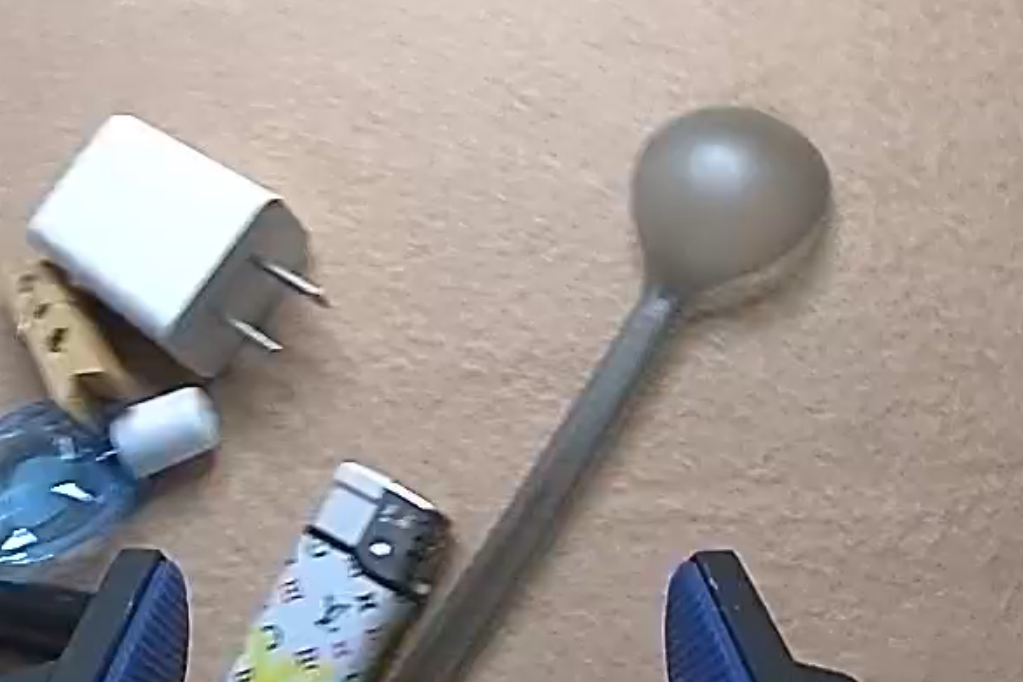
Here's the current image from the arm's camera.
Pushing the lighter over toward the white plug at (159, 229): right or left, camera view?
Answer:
left
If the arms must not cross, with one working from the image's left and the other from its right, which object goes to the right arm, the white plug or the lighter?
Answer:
the lighter
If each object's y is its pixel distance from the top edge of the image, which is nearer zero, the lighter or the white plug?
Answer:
the white plug
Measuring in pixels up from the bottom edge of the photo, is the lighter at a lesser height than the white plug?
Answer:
yes
